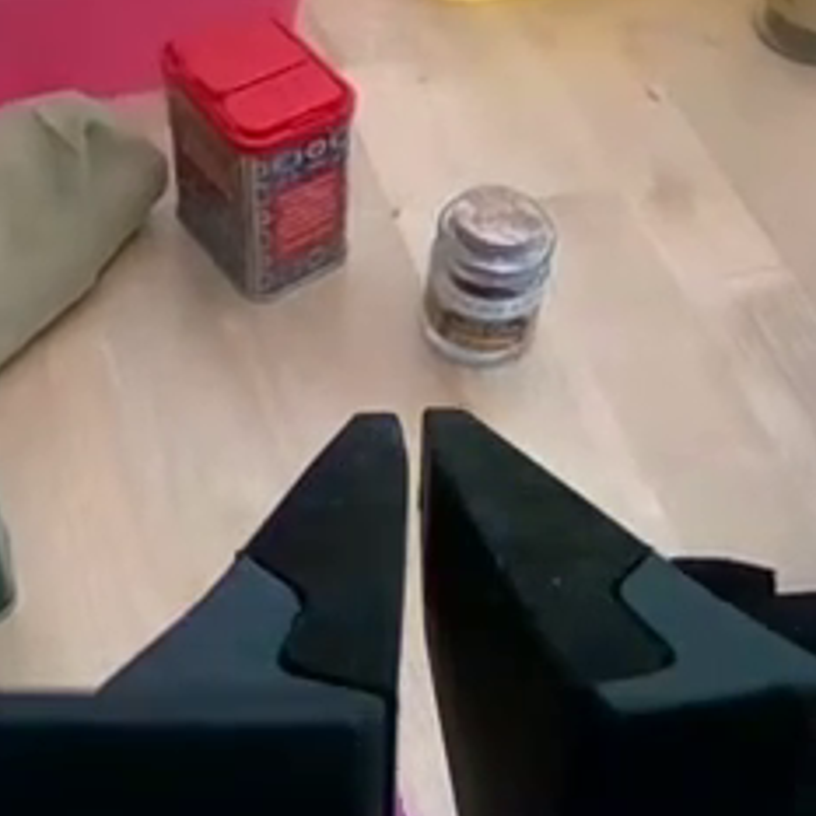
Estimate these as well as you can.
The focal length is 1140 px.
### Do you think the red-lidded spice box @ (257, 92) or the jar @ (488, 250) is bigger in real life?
red-lidded spice box

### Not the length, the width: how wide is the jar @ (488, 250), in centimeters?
3.8

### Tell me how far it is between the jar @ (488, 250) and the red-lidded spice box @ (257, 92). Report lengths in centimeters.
9.2

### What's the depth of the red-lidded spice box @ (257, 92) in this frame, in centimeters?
38.0

